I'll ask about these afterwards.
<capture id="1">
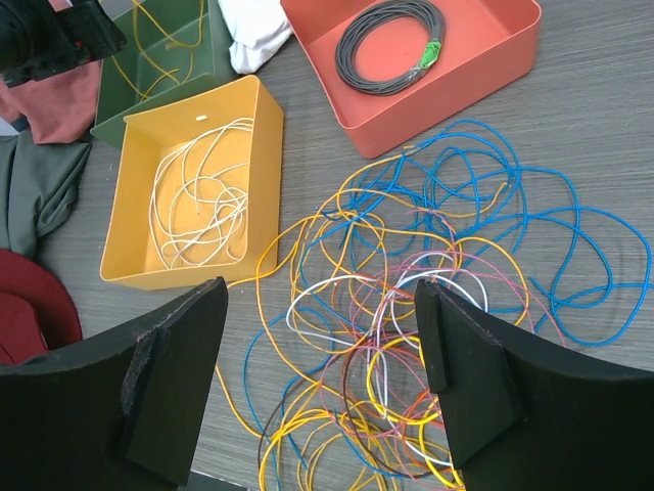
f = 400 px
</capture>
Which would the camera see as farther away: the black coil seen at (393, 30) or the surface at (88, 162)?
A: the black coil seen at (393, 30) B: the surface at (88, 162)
B: the surface at (88, 162)
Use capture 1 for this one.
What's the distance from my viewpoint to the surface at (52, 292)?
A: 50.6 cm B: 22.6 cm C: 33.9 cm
A: 50.6 cm
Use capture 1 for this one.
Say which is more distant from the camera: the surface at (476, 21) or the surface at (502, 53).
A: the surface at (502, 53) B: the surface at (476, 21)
B: the surface at (476, 21)
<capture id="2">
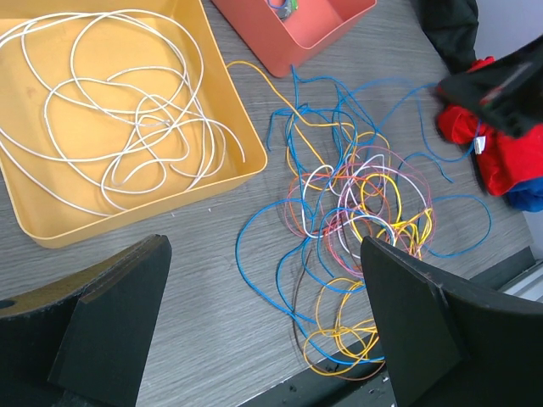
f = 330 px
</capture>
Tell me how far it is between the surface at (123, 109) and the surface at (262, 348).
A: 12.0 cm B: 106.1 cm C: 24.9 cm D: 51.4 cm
C: 24.9 cm
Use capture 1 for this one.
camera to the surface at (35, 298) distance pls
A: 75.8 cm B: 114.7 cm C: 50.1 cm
C: 50.1 cm
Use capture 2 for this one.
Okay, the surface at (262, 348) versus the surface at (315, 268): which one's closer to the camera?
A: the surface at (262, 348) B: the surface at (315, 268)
A: the surface at (262, 348)
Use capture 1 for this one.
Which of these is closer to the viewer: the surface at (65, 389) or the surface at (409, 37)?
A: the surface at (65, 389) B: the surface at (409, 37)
A: the surface at (65, 389)
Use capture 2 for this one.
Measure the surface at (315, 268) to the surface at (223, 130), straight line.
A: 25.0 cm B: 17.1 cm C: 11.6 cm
B: 17.1 cm
